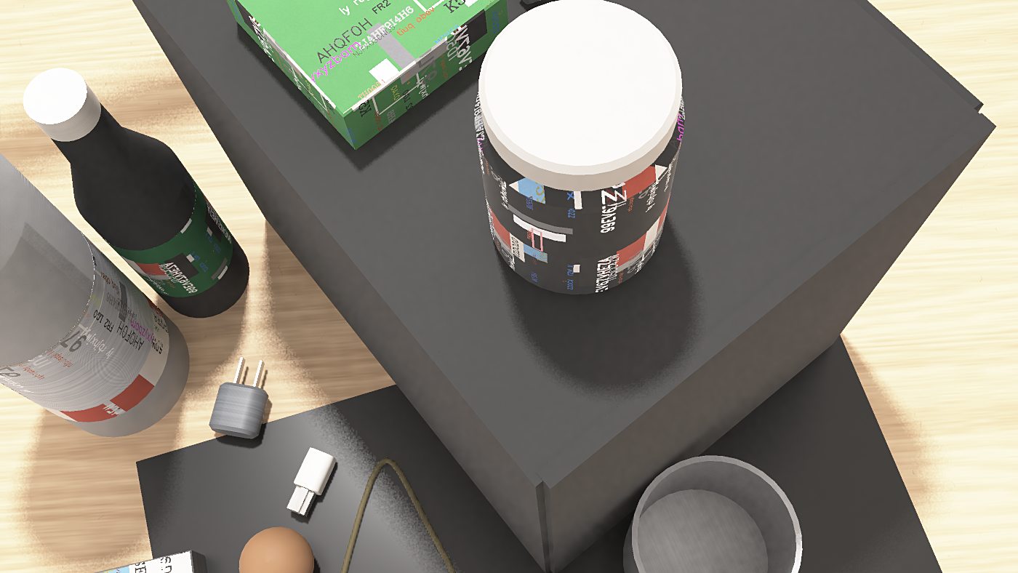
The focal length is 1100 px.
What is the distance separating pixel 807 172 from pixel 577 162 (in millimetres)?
144

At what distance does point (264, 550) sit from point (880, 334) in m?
0.398

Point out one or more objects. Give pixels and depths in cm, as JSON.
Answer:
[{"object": "plug", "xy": [310, 480], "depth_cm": 66.3}, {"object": "charger", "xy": [240, 406], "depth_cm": 67.6}]

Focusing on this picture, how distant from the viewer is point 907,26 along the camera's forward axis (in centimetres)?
77.4

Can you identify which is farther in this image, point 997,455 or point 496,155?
point 997,455

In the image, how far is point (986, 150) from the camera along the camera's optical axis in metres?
0.737

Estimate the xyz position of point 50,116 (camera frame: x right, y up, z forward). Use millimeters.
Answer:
(-213, 79, 511)

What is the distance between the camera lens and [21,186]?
1.628 feet

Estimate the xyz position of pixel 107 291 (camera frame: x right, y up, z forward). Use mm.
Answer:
(-212, -3, 581)

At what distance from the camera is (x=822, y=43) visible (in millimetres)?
449

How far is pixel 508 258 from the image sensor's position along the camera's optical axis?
1.338 feet

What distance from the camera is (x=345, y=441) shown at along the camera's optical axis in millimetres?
686

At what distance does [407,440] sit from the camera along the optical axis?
68.4 centimetres

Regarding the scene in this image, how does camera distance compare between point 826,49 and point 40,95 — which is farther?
point 40,95

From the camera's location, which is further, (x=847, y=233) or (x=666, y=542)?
(x=666, y=542)

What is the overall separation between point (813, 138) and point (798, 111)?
0.013 metres

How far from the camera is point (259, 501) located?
67.5cm

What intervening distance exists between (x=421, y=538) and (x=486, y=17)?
1.137 feet
